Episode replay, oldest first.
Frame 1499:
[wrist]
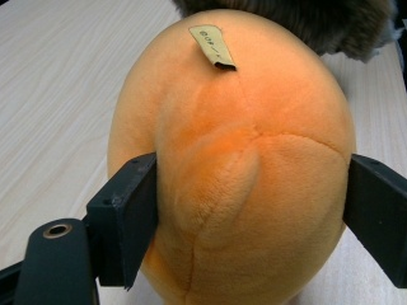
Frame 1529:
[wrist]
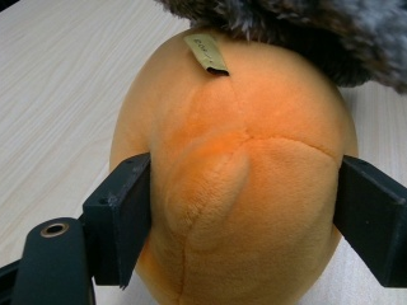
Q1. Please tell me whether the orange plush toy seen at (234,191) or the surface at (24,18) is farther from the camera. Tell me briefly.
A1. I think the surface at (24,18).

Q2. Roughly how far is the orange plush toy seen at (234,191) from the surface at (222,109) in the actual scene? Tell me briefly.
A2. Estimated: 2.3 cm.

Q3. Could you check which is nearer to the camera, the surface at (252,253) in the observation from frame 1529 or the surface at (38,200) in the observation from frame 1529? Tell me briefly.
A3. The surface at (252,253) in the observation from frame 1529, by the look of it.

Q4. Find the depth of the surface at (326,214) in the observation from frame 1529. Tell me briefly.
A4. I'd say 8.1 cm.

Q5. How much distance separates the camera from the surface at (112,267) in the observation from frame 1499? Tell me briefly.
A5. 6.9 cm from the camera.

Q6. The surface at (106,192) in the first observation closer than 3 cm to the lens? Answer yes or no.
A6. no

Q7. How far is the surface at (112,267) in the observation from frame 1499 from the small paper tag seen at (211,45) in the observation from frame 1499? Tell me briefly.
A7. Approximately 6.7 cm.

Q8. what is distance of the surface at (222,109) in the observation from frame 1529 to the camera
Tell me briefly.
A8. Approximately 7.6 cm.

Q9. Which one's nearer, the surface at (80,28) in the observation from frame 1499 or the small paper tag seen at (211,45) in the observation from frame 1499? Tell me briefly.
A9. Looks like the small paper tag seen at (211,45) in the observation from frame 1499.

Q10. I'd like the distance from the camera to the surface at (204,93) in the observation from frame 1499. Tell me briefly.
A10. Depth: 8.1 cm.

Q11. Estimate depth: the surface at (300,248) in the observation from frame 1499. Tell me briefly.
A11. The surface at (300,248) in the observation from frame 1499 sits about 7.8 cm away.

